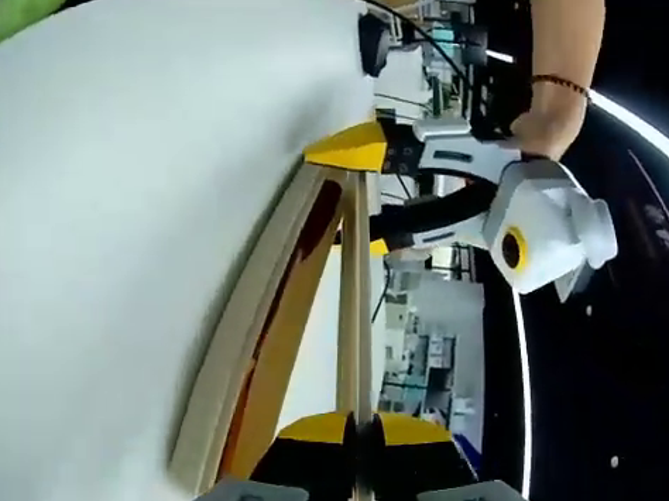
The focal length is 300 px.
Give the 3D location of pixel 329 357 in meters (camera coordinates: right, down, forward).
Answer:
(-0.007, 0.120, 0.318)

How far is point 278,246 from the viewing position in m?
0.152

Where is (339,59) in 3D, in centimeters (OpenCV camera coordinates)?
(0.0, -19.7, 26.2)

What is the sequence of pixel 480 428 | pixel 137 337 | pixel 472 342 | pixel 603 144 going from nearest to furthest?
pixel 137 337
pixel 603 144
pixel 480 428
pixel 472 342

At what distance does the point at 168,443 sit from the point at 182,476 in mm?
15

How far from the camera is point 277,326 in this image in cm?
14.8

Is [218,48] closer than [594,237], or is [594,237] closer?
[218,48]

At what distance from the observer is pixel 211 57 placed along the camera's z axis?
0.102 m

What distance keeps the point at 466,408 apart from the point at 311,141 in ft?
18.125

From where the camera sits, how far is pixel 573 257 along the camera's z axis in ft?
0.453

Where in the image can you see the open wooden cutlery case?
(264, 342)

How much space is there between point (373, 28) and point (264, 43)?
264mm

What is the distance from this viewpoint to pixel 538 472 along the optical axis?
2156 mm

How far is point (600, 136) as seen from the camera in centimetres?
200.6

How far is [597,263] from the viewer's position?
135 mm

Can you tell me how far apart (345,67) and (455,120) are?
0.609 feet

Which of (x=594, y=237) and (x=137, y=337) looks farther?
(x=594, y=237)

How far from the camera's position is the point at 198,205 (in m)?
0.114
